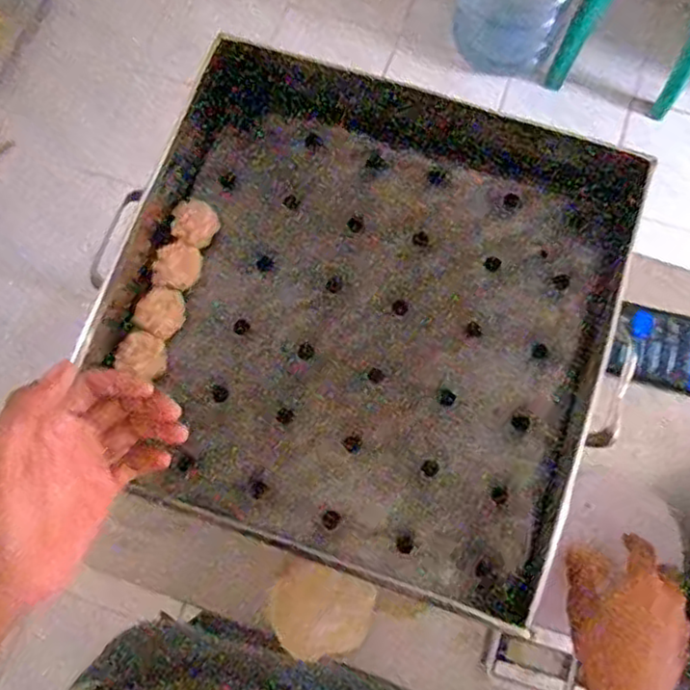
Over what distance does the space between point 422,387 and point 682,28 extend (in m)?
1.400

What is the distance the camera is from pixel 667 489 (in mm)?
692

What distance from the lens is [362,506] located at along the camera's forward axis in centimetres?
60.2

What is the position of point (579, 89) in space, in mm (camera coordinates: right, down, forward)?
(601, -655, 1767)

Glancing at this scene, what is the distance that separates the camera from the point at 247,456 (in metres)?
0.605

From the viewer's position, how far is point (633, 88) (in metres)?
1.706

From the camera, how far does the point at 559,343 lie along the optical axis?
611 mm

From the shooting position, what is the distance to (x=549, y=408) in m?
0.599

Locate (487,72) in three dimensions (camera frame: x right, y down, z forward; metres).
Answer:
(0.371, -0.710, 1.801)

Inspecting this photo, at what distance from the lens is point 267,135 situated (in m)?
0.619

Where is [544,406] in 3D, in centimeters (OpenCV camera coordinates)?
(17.4, 5.3, 60.0)

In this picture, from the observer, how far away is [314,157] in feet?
2.088

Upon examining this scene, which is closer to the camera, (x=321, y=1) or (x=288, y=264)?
(x=288, y=264)

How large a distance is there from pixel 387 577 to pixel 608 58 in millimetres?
1554

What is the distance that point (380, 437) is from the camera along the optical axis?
61.2cm

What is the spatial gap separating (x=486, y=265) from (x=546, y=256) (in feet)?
0.180

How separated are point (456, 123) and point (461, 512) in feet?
1.132

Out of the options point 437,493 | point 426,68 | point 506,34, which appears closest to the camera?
point 437,493

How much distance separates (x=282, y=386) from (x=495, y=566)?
239mm

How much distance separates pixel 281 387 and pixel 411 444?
126mm

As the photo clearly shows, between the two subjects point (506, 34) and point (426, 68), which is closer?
point (506, 34)

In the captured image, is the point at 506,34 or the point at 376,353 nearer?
the point at 376,353

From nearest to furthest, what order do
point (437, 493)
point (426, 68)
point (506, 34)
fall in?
point (437, 493)
point (506, 34)
point (426, 68)
